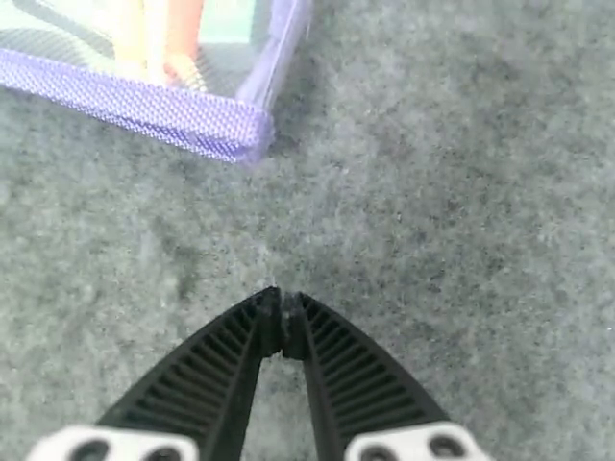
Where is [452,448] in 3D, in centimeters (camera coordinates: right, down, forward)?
(2.2, 3.6, 7.3)

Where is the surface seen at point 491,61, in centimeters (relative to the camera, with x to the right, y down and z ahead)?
(5.9, -5.8, 14.9)

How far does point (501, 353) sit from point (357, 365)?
2.38 inches

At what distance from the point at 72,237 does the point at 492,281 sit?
0.435 ft

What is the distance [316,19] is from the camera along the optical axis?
0.148 metres

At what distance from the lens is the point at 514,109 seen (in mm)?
147

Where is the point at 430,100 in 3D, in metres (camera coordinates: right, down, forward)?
(0.038, -0.044, 0.146)

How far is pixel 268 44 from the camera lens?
14.1 centimetres

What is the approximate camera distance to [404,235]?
13.9 cm

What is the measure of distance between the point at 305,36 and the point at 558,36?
8.8 cm

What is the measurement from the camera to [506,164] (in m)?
0.144

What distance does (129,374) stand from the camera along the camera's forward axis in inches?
5.17

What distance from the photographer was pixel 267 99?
14.0 centimetres

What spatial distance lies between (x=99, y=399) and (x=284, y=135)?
99 millimetres

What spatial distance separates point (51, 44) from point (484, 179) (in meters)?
0.149

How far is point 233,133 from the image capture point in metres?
0.114

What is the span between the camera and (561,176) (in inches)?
5.67

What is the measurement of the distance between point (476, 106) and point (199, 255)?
0.104 meters
